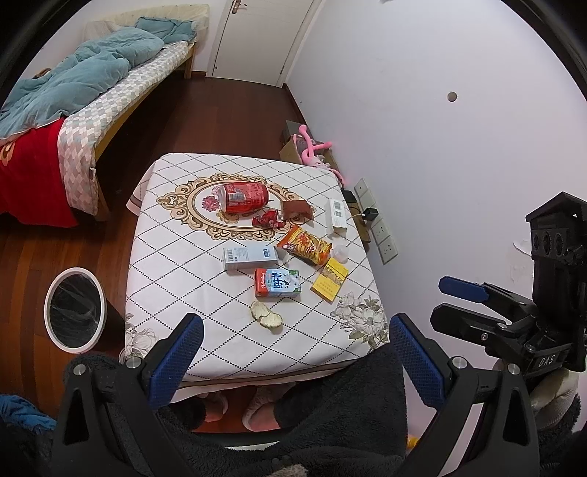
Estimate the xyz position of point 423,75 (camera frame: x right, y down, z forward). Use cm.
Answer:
(54.4, -74.3, 62.6)

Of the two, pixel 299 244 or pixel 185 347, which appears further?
pixel 299 244

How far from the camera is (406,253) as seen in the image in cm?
81.9

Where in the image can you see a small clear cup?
(339, 252)

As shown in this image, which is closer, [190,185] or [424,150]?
[190,185]

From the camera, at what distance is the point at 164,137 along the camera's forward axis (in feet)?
3.76

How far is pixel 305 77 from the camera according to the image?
166.0 cm

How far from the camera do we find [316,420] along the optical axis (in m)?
0.32

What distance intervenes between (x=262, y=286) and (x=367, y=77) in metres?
1.25

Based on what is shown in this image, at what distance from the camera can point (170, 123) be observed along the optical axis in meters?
1.24

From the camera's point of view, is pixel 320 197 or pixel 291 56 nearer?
pixel 320 197

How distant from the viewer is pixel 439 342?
2.138ft

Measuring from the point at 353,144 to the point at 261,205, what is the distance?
86.0 cm

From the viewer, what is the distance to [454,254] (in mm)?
625

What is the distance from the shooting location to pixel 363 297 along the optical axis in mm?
514

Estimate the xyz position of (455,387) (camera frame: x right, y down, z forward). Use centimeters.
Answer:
(5.1, 4.4, 4.8)

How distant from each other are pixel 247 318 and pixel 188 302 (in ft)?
0.38

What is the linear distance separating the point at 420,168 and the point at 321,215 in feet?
1.62
